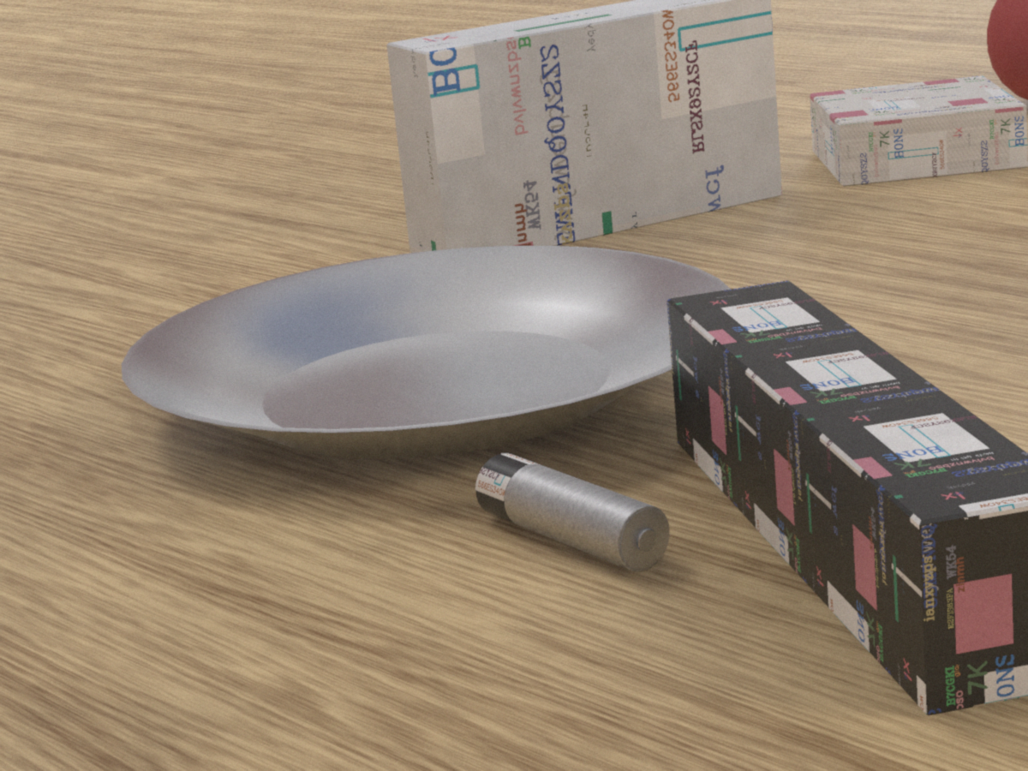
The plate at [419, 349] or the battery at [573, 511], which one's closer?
the battery
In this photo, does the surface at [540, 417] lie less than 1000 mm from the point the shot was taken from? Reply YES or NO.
YES
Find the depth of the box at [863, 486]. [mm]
about 509 mm
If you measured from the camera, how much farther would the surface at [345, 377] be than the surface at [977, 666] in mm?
about 273 mm
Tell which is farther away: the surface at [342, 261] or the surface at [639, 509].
the surface at [342, 261]
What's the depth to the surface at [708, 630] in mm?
about 546 mm
